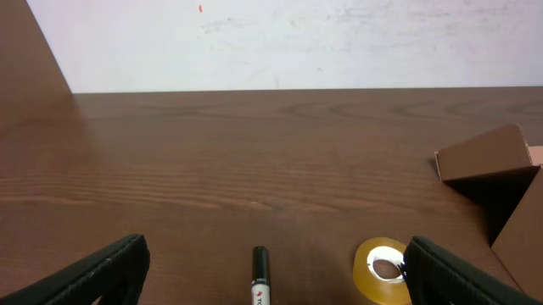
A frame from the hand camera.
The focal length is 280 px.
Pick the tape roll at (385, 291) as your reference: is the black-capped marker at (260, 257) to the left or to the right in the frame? left
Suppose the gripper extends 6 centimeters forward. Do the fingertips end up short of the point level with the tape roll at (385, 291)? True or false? true
